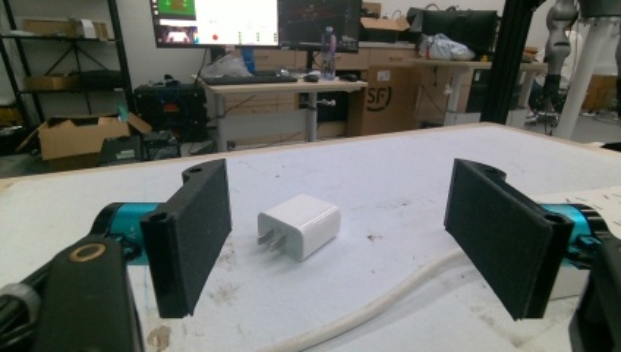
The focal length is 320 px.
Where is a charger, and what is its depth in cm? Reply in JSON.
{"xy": [299, 225], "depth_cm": 22.8}
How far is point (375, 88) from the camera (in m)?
2.631
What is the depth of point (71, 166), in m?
1.959
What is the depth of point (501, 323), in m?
0.186
